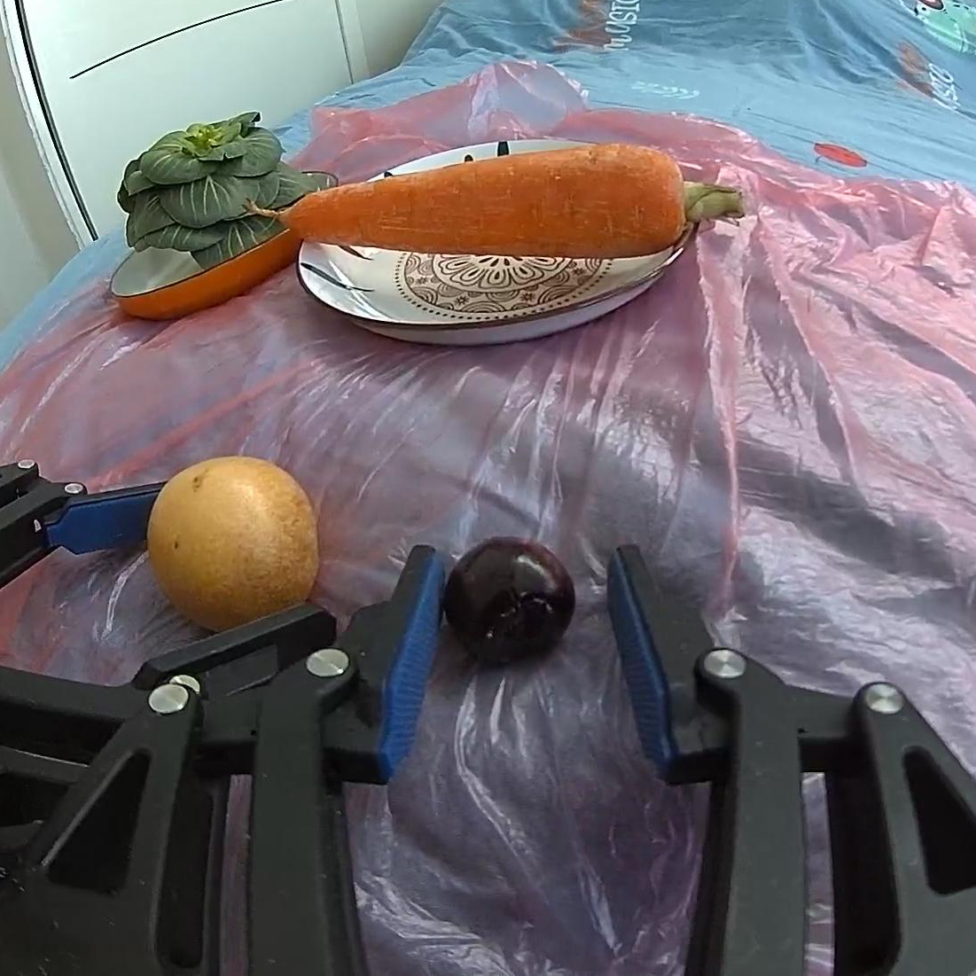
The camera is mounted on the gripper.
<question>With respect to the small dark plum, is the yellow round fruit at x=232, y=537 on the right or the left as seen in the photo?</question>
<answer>left</answer>
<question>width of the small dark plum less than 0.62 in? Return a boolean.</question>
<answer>false</answer>
